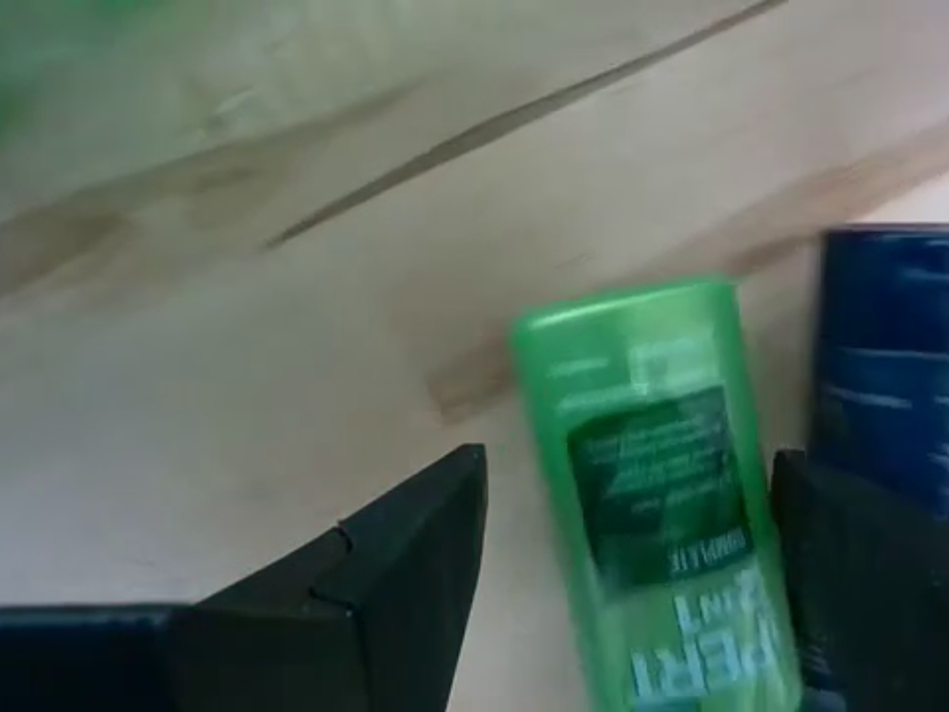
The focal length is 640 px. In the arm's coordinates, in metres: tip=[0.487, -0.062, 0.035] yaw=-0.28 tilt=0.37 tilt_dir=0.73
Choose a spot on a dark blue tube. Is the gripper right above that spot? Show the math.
Dark blue tube: pixel (904, 356)
Spot straight below the gripper: (632, 472)
Error right in the picture: about 0.037 m
Error up in the picture: about 0.020 m
Picture right, in the arm's axes = (cos(yaw), sin(yaw)) = (cos(-0.28), sin(-0.28)) = (0.961, -0.276)
Picture up, in the arm's axes = (-sin(yaw), cos(yaw)) = (0.276, 0.961)
Move = error right * picture right + error up * picture up = 0.037 * (0.961, -0.276) + 0.020 * (0.276, 0.961) = (0.041, 0.009) m
Target = tip + move = (0.487, -0.062) + (0.041, 0.009) = (0.528, -0.053) m
Length of the move = sqrt(0.041^2 + 0.009^2) = 0.042 m
Lined up (within 0.02 m)? 0.042 >= 0.02, so no
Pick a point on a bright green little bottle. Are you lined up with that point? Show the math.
Bright green little bottle: pixel (651, 426)
Spot straight below the gripper: (632, 472)
Error right in the picture: about 0.000 m
Error up in the picture: about 0.009 m
Picture right, in the arm's axes = (cos(yaw), sin(yaw)) = (cos(-0.28), sin(-0.28)) = (0.961, -0.276)
Picture up, in the arm's axes = (-sin(yaw), cos(yaw)) = (0.276, 0.961)
Move = error right * picture right + error up * picture up = 0.000 * (0.961, -0.276) + 0.009 * (0.276, 0.961) = (0.002, 0.009) m
Target = tip + move = (0.487, -0.062) + (0.002, 0.009) = (0.489, -0.053) m
Length of the move = sqrt(0.002^2 + 0.009^2) = 0.009 m
Lined up (within 0.02 m)? 0.009 < 0.02, so yes
